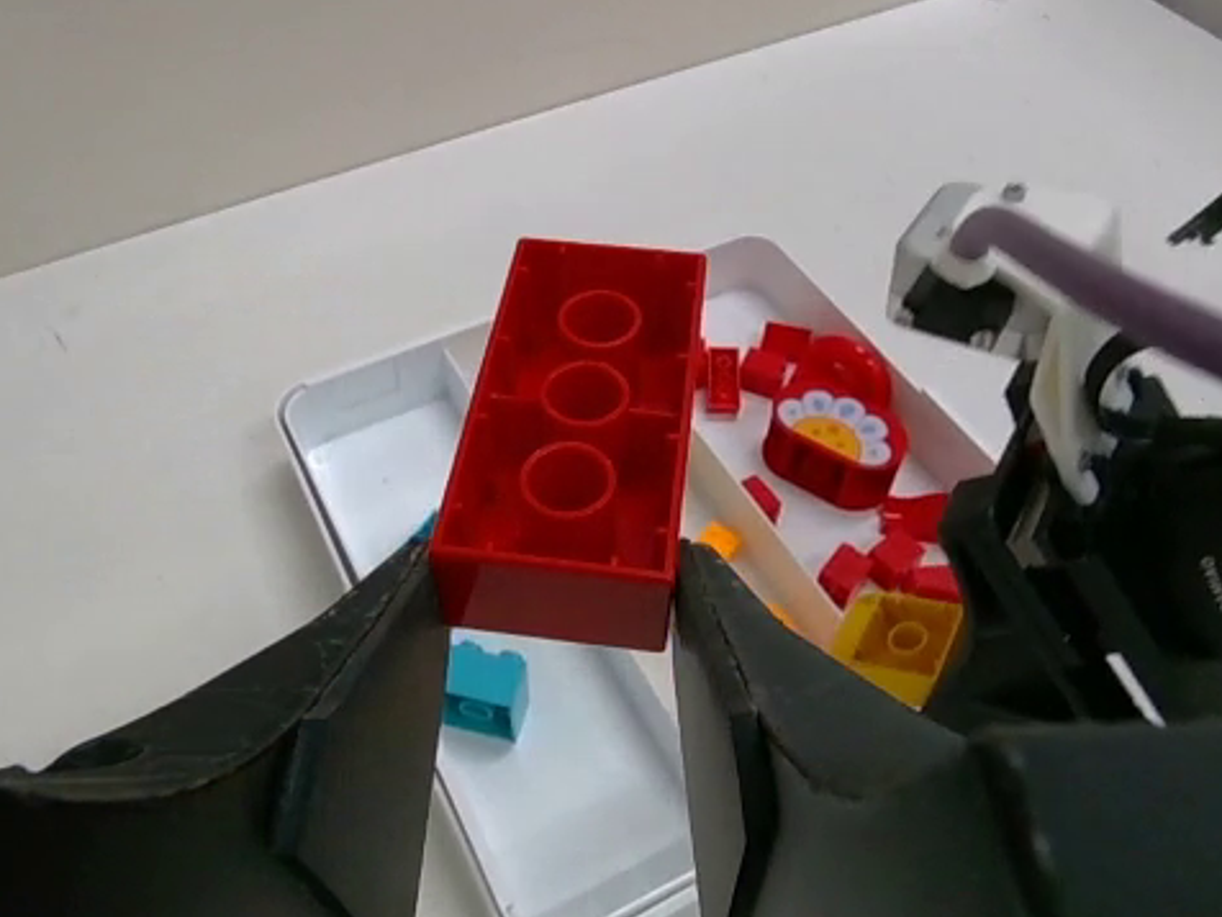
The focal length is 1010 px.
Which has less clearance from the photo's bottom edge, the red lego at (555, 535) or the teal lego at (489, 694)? the teal lego
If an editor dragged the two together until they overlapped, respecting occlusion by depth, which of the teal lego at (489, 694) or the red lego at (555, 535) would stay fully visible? the red lego
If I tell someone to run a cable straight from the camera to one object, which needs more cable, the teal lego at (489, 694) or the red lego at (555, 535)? the teal lego
